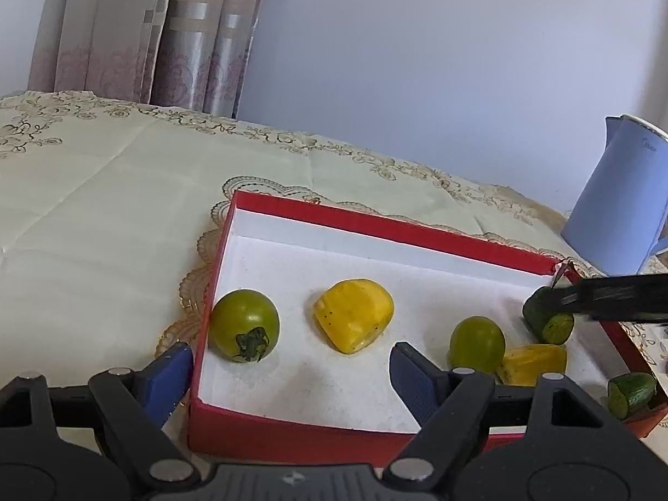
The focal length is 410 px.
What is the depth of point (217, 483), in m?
0.056
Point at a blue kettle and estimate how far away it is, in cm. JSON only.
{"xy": [614, 226], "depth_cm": 46.0}
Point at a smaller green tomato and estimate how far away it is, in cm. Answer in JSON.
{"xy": [245, 325], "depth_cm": 18.2}
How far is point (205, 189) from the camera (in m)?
0.362
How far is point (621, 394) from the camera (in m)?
0.200
